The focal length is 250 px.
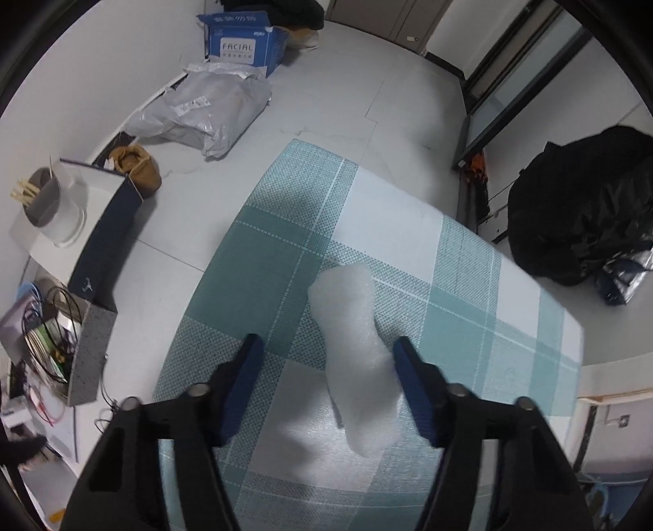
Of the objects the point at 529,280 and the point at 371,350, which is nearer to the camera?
the point at 371,350

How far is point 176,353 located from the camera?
0.115 m

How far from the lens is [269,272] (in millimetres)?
140

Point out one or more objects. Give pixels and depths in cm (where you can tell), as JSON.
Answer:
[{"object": "grey plastic mailer bag", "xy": [204, 110], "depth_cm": 51.8}, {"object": "white foam wrap", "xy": [355, 367], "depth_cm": 10.6}, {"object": "black bag", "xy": [583, 212]}, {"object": "teal checked cloth", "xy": [469, 286], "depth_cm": 17.3}, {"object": "blue FACIAL carton", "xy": [245, 41]}]

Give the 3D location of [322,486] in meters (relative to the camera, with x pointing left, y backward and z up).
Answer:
(0.002, -0.113, -0.123)

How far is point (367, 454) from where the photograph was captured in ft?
0.330

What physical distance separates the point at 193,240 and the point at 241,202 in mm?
161

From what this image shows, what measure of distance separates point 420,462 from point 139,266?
67.0 centimetres

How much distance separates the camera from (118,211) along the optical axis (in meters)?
0.361

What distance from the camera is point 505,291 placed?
0.183 metres

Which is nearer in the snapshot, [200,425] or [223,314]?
[200,425]

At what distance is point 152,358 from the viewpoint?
1.518ft

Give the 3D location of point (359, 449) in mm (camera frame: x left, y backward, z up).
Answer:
(-17, -101, -82)

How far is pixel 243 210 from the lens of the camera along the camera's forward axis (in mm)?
146

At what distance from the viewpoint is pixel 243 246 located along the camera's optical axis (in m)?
0.140

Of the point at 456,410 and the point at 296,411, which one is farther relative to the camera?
the point at 296,411

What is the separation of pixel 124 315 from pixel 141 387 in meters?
0.177

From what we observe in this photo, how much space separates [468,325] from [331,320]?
0.116 metres
